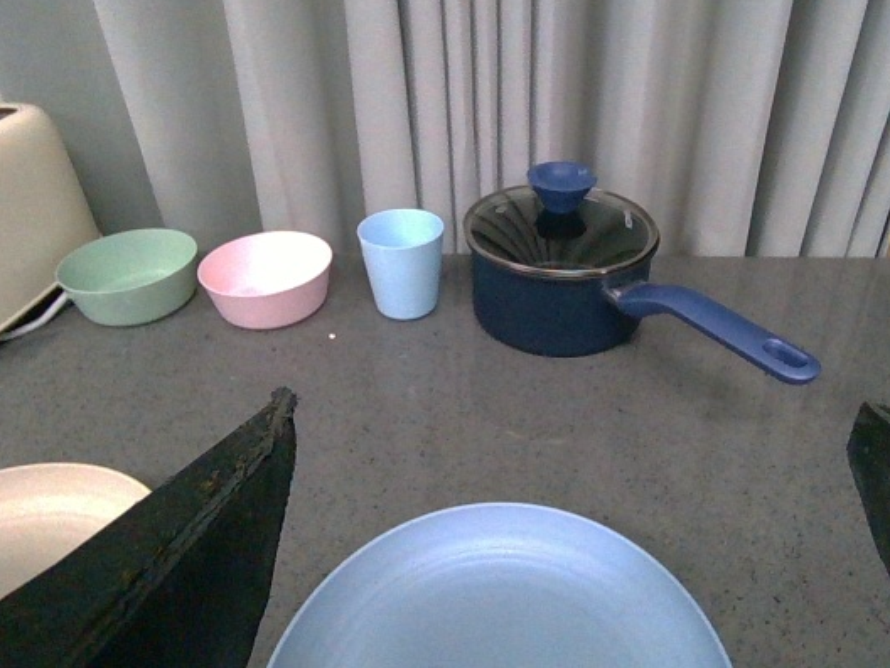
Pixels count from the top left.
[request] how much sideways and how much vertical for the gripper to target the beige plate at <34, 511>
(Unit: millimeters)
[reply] Left by 297 millimetres, down by 259 millimetres.
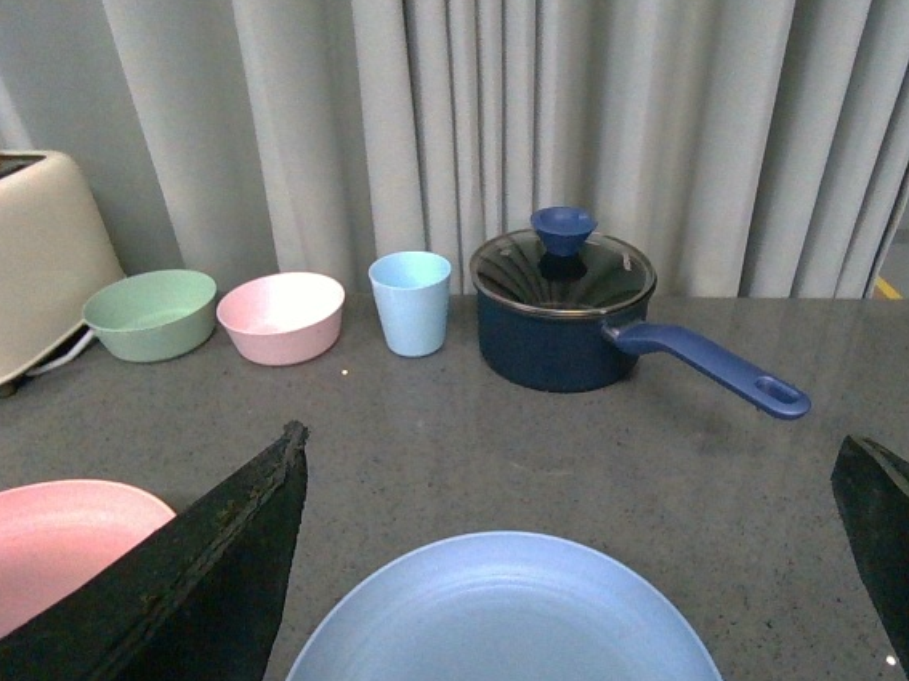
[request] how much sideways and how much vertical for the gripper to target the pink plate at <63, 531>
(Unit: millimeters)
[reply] Left by 296 millimetres, down by 257 millimetres.
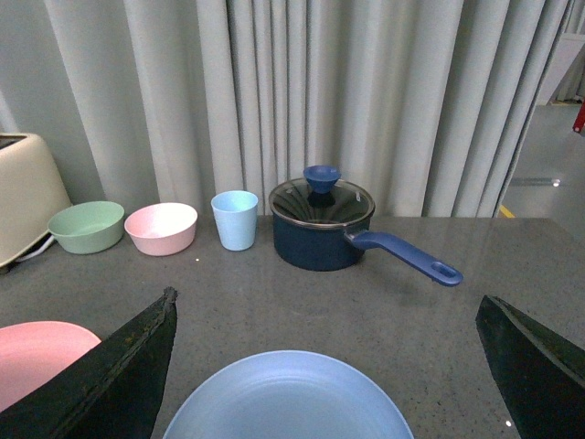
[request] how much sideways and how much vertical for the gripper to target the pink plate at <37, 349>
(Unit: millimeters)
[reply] Left by 296 millimetres, down by 257 millimetres.
